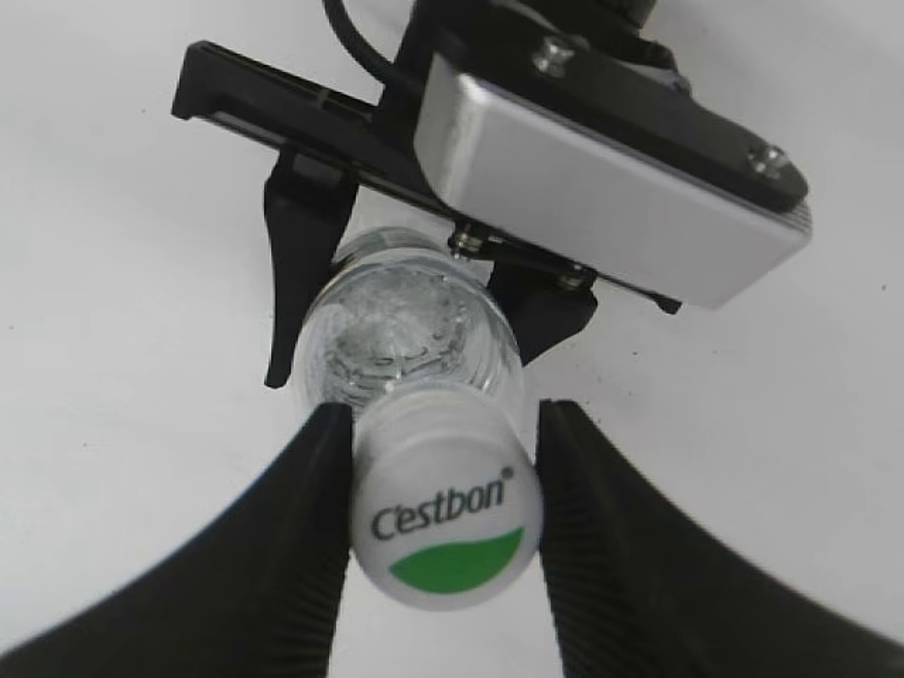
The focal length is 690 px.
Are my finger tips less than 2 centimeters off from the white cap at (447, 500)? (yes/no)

yes

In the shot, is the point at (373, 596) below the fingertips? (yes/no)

yes

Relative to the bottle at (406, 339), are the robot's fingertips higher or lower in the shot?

lower

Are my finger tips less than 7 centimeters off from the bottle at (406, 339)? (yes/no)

yes

